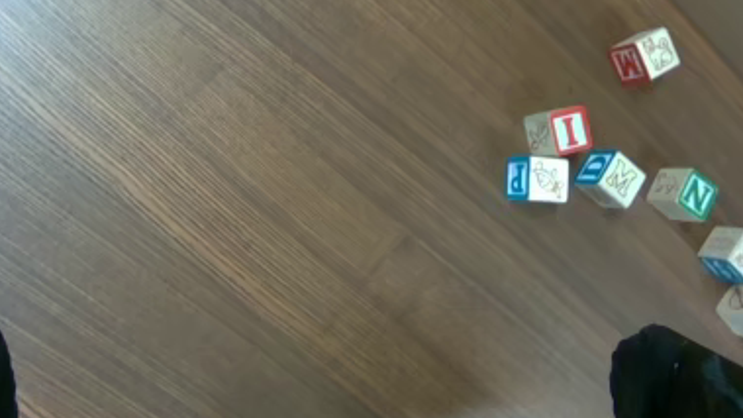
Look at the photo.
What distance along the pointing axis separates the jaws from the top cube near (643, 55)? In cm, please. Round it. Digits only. 37
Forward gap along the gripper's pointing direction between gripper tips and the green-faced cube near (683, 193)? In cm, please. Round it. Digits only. 33
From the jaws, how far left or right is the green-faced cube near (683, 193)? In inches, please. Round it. 10 right
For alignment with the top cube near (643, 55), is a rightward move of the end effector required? yes
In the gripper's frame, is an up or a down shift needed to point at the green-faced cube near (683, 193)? down
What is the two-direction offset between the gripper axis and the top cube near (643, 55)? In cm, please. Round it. 23 right / 8 down
